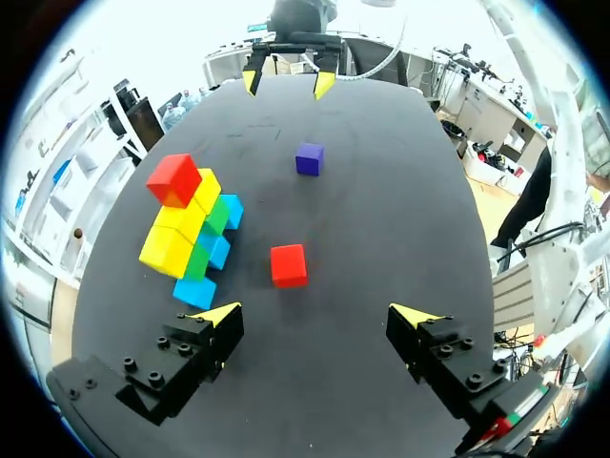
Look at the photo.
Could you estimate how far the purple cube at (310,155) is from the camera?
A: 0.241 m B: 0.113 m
A
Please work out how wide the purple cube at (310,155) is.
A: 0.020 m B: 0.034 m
B
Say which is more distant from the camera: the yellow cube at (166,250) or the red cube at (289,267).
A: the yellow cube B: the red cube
B
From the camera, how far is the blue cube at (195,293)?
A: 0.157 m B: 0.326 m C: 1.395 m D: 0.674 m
A
